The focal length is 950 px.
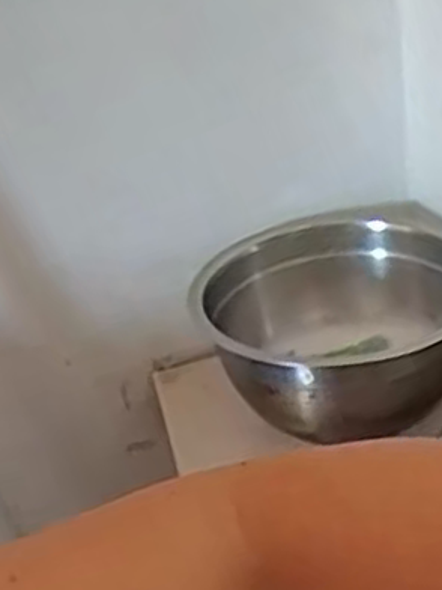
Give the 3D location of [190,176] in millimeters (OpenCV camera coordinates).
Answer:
(-32, -132, 1077)

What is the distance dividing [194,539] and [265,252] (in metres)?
0.489

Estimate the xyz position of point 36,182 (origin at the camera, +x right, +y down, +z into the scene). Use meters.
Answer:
(-0.190, -0.117, 1.031)

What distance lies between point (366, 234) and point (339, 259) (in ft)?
0.108

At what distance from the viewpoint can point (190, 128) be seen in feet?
3.322

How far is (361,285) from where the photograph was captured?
771 mm

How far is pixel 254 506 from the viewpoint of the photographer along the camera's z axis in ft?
0.998

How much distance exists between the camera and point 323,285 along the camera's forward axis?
776 mm

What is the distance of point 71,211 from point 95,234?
0.041 metres

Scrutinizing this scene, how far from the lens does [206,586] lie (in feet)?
0.952

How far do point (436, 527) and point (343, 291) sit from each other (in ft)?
1.602

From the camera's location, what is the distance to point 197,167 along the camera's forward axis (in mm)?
1052

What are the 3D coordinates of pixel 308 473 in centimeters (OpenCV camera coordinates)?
(2.9, 5.9, 31.1)

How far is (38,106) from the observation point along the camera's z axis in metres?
0.996

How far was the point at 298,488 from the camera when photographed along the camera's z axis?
30.7 centimetres

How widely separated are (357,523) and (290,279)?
1.600ft

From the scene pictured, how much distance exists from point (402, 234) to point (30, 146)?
1.407ft

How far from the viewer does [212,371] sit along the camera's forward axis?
83.4 cm
